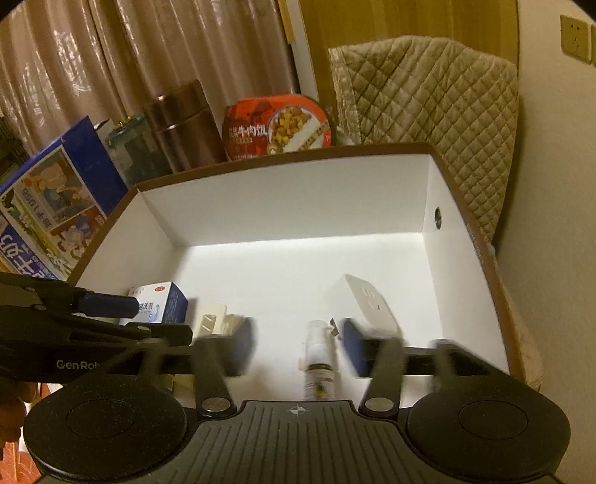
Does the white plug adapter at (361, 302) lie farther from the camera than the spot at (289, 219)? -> no
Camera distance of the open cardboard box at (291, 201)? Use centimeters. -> approx. 29.4cm
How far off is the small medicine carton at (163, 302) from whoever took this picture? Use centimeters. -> approx. 26.2cm
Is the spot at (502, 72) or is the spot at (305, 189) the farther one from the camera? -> the spot at (502, 72)
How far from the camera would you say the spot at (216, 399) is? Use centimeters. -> approx. 6.0cm
